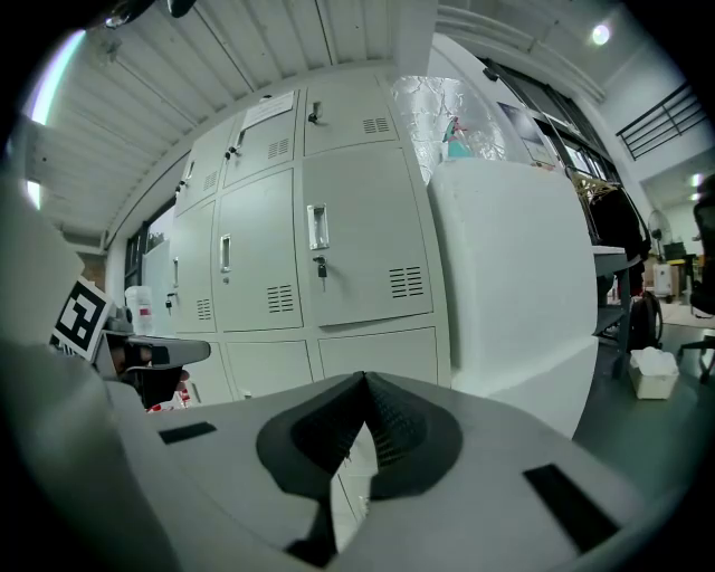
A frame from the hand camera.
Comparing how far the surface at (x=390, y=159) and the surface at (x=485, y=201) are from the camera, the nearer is the surface at (x=485, y=201).
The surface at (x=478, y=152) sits 13.8in from the camera.
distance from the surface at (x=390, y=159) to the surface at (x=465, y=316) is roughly 16.5in
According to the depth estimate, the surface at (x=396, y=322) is 14.1in from the camera.
